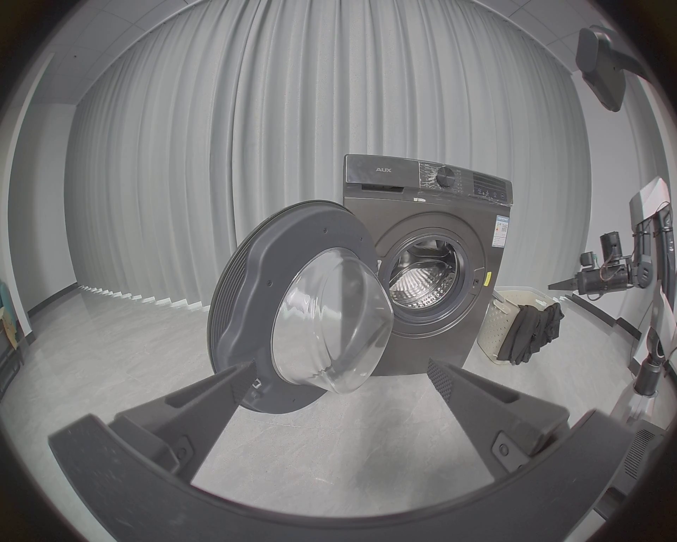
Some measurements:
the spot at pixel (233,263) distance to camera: 21.9 centimeters
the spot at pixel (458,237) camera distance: 52.4 centimeters
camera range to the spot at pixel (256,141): 86.4 centimeters
